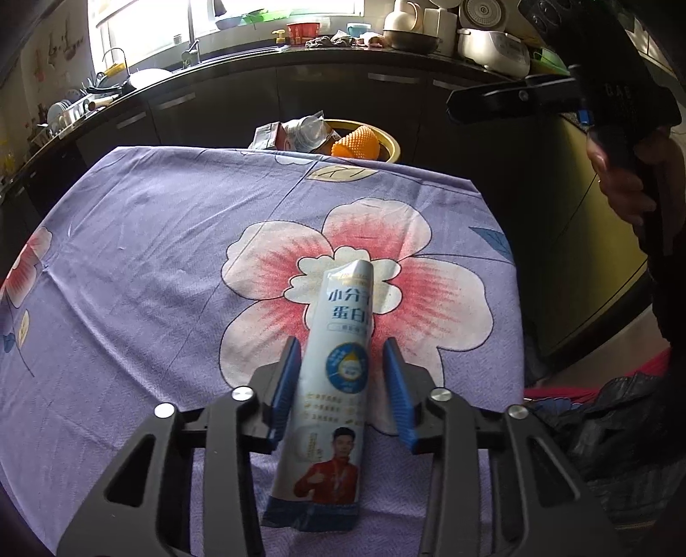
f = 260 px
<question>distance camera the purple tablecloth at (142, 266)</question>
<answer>It's 15.8 centimeters away.</answer>
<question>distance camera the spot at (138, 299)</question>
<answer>It's 14.1 centimeters away.</answer>
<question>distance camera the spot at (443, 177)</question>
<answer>It's 21.3 centimeters away.</answer>
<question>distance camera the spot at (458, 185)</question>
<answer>It's 21.1 centimeters away.</answer>
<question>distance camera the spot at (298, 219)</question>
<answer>It's 18.5 centimeters away.</answer>
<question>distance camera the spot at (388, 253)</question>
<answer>It's 16.7 centimeters away.</answer>
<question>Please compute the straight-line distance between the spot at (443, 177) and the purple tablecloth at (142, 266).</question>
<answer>Best guess: 26.2 centimeters.</answer>
